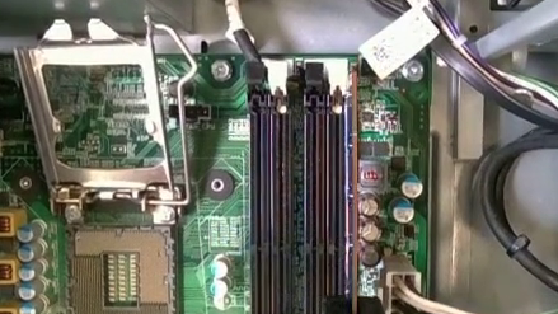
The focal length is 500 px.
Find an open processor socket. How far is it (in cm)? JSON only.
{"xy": [120, 273], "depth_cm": 19.5}
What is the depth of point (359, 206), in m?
0.189
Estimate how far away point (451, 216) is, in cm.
20.3
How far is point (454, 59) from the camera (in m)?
0.163
